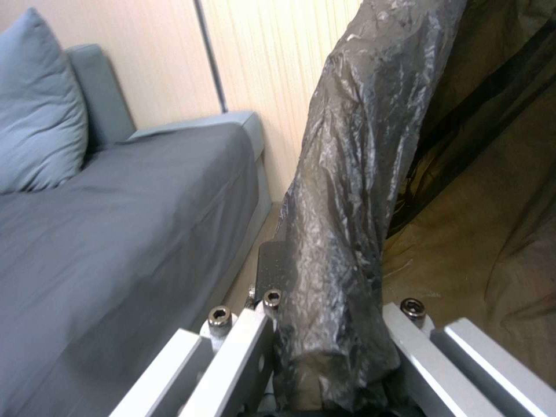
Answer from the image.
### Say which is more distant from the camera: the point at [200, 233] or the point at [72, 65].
the point at [72, 65]

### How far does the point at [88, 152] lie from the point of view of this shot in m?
~0.99m

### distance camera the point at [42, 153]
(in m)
~0.83m

